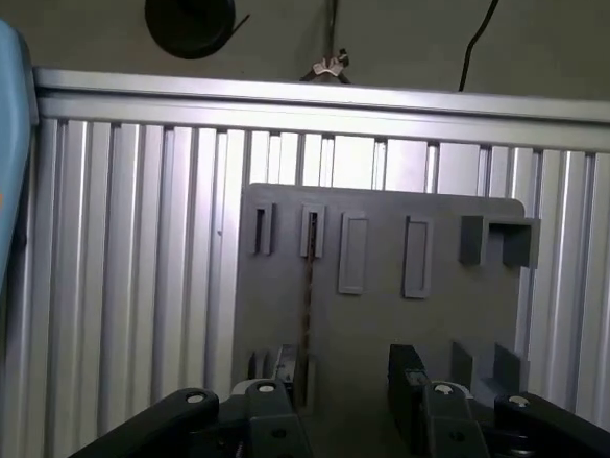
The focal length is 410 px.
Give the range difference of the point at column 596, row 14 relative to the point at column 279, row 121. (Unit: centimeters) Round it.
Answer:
76cm
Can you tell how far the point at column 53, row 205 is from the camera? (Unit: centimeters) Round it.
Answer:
31cm
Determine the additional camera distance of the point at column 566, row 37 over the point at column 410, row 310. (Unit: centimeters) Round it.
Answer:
77cm
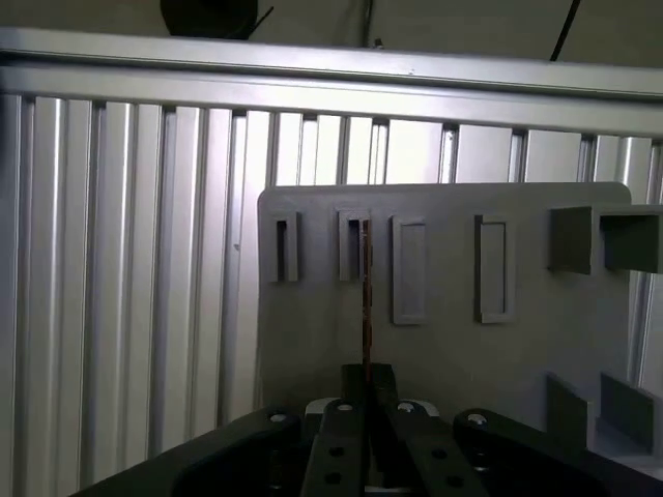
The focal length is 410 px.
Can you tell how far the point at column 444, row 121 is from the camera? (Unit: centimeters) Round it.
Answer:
23cm
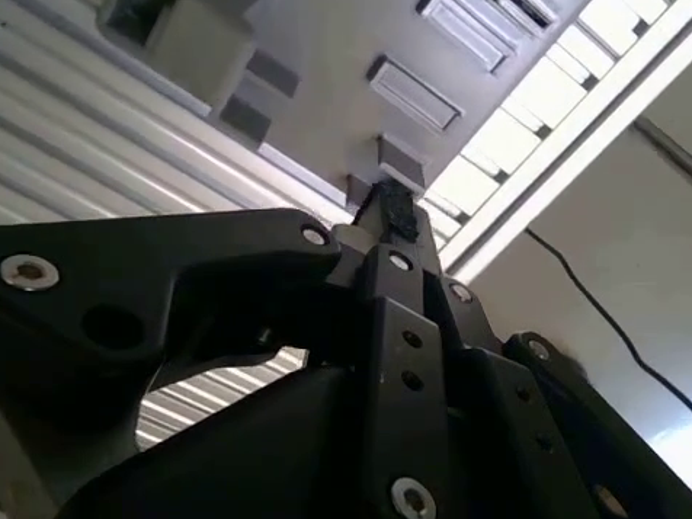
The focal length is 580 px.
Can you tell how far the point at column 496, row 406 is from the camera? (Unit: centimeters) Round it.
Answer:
9cm
